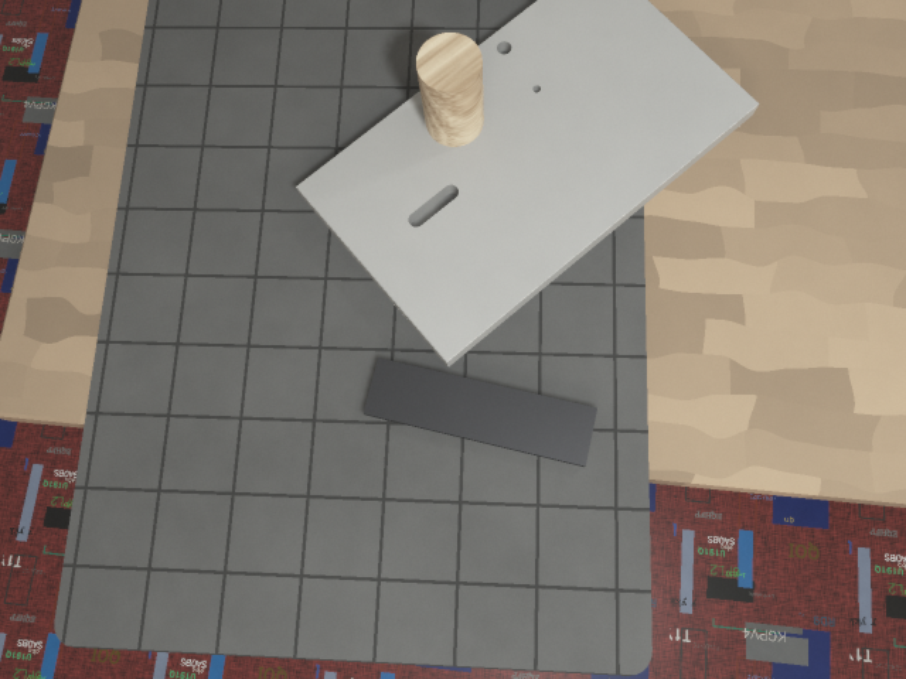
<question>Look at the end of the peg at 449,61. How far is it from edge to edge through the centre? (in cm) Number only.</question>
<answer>3.1</answer>
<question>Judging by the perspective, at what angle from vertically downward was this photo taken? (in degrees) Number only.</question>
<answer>14</answer>
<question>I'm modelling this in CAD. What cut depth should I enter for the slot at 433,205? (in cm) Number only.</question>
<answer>1.1</answer>
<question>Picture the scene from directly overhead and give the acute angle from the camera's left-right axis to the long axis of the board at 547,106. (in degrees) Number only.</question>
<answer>40</answer>
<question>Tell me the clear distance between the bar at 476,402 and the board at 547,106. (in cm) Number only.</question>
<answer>0.4</answer>
